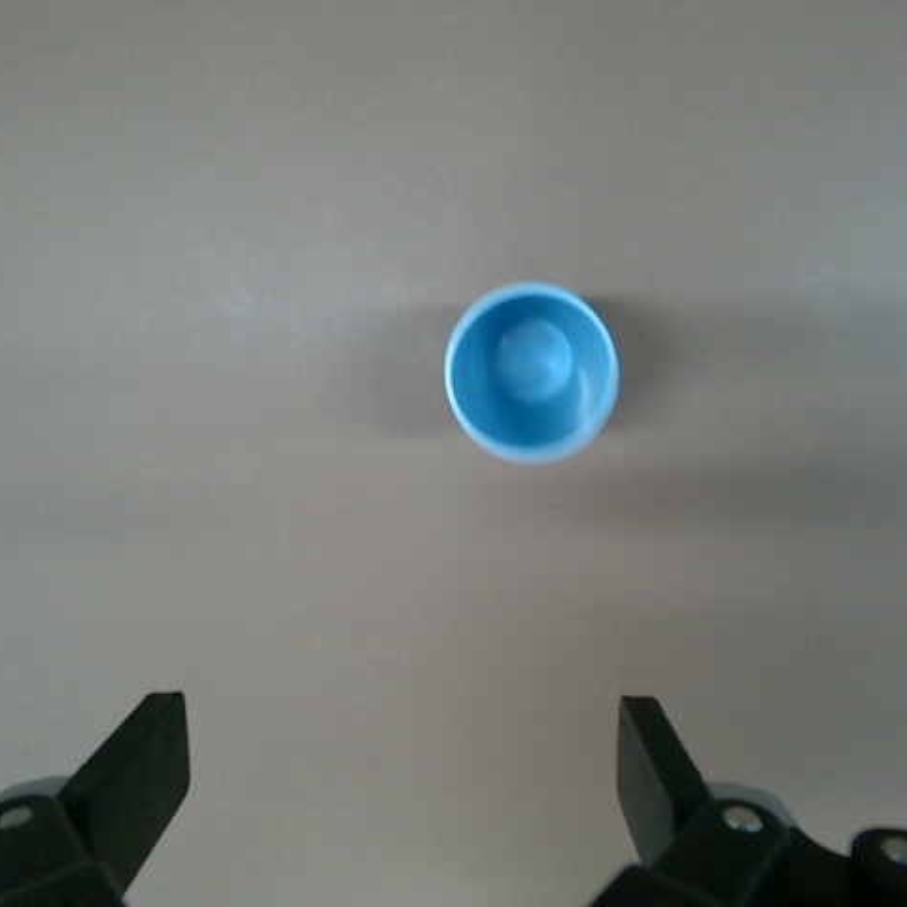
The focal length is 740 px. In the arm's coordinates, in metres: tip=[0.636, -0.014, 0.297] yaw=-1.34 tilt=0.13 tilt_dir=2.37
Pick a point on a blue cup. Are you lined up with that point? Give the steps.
Blue cup: pixel (531, 363)
Spot straight below the gripper: (485, 487)
Offset right in the picture ≈ 0.028 m
Offset up in the picture ≈ 0.076 m
Picture right, in the arm's axes = (cos(yaw), sin(yaw)) = (cos(-1.34), sin(-1.34)) = (0.229, -0.973)
Picture up, in the arm's axes = (-sin(yaw), cos(yaw)) = (0.973, 0.229)
Move = offset right · picture right + offset up · picture up = 0.028 · (0.229, -0.973) + 0.076 · (0.973, 0.229) = (0.080, -0.010) m
Target = tip + move = (0.636, -0.014) + (0.080, -0.010) = (0.716, -0.024) m
Length of the move = √(0.080² + (-0.010)²) = 0.081 m
Lined up (within 0.02 m)? 0.081 ≥ 0.02, so no
